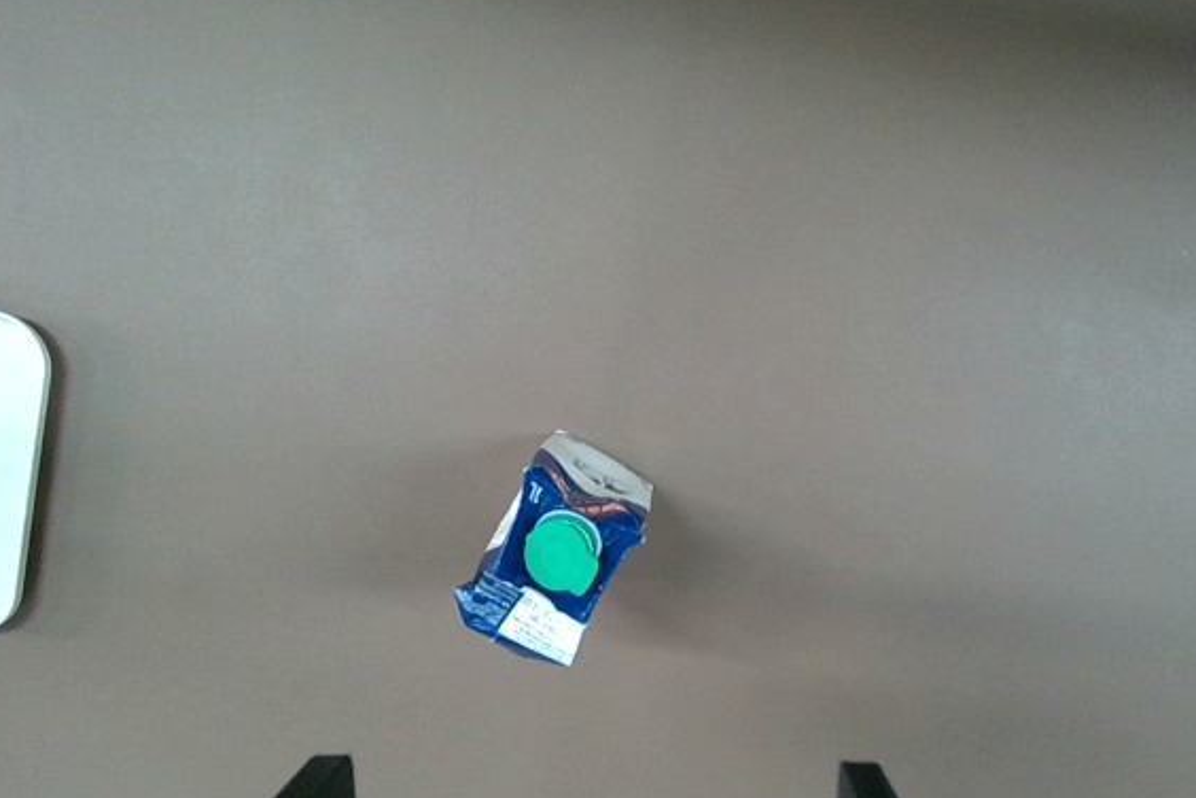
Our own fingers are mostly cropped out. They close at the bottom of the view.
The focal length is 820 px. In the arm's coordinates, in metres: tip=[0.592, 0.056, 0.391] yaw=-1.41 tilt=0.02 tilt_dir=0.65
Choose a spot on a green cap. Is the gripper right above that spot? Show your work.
Green cap: at (565, 542)
Where the gripper would land: (643, 516)
Error right in the picture ≈ -0.030 m
Error up in the picture ≈ 0.016 m, after correcting for the viewing angle (in raw pixels, the point is below the landing spot)
Picture right, in the arm's axes = (cos(yaw), sin(yaw)) = (cos(-1.41), sin(-1.41)) = (0.160, -0.987)
Picture up, in the arm's axes = (-sin(yaw), cos(yaw)) = (0.987, 0.160)
Move = error right × picture right + error up × picture up = -0.030 × (0.160, -0.987) + 0.016 × (0.987, 0.160) = (0.011, 0.032) m
Target = tip + move = (0.592, 0.056) + (0.011, 0.032) = (0.603, 0.088) m
Distance to move = √(0.011² + 0.032²) = 0.034 m
Lined up (within 0.02 m)? 0.034 ≥ 0.02, so no
